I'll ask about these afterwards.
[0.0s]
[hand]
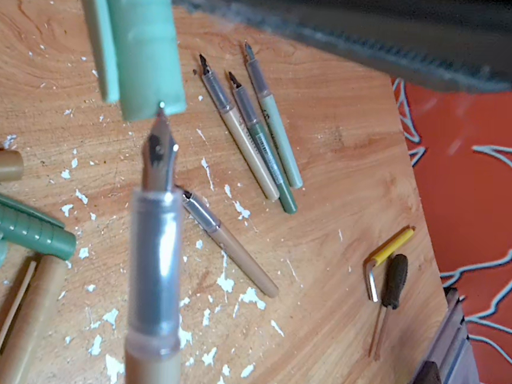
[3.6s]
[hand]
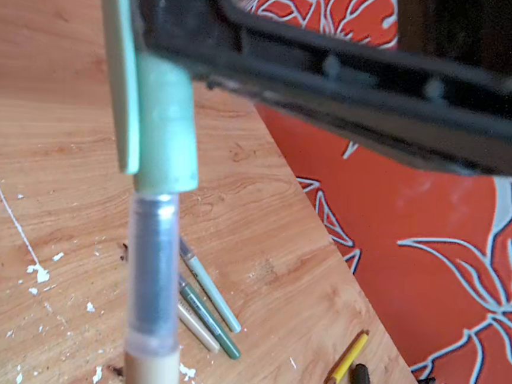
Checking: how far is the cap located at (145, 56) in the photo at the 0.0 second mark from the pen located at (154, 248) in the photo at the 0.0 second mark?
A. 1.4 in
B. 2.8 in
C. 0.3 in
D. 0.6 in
A
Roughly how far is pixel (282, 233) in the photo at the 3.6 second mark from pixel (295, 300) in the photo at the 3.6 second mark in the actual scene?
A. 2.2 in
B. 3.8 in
B
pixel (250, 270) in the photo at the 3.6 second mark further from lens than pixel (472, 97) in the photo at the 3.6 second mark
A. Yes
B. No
A
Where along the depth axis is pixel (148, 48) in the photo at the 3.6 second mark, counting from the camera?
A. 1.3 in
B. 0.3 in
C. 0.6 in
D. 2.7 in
D
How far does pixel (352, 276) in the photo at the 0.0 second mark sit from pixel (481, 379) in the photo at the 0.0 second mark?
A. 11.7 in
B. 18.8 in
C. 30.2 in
B
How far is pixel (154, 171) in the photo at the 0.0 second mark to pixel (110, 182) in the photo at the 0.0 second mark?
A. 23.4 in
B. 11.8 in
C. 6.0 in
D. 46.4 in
C
